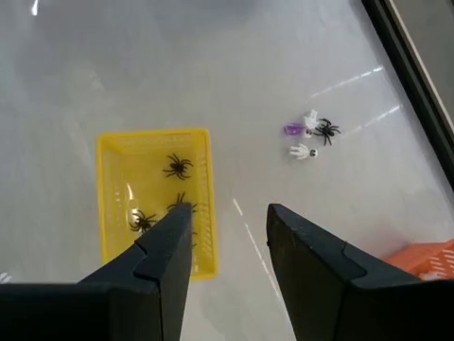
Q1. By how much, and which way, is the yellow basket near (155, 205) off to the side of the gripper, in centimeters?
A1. left by 7.1

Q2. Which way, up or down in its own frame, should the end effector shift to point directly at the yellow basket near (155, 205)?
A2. down

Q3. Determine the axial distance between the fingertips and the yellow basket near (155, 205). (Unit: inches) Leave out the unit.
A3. 8.8

